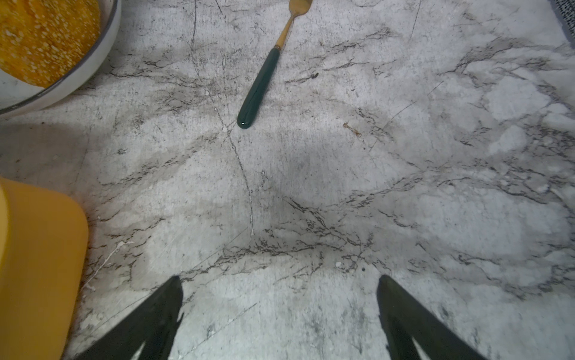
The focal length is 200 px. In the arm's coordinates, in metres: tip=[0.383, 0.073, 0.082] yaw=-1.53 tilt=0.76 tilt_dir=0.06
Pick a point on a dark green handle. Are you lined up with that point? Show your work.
Dark green handle: pixel (259, 91)
Going straight down, the gripper lands at: (283, 269)
Gap right in the picture ≈ -0.023 m
Gap up in the picture ≈ 0.147 m
Picture right, in the arm's axes = (cos(yaw), sin(yaw)) = (cos(-1.53), sin(-1.53)) = (0.041, -0.999)
Picture up, in the arm's axes = (-sin(yaw), cos(yaw)) = (0.999, 0.041)
Move = gap right × picture right + gap up × picture up = -0.023 × (0.041, -0.999) + 0.147 × (0.999, 0.041) = (0.146, 0.029) m
New position = tip + move = (0.383, 0.073) + (0.146, 0.029) = (0.529, 0.102) m
Distance to move = √(0.146² + 0.029²) = 0.149 m
Lined up (within 0.02 m)? 0.149 ≥ 0.02, so no
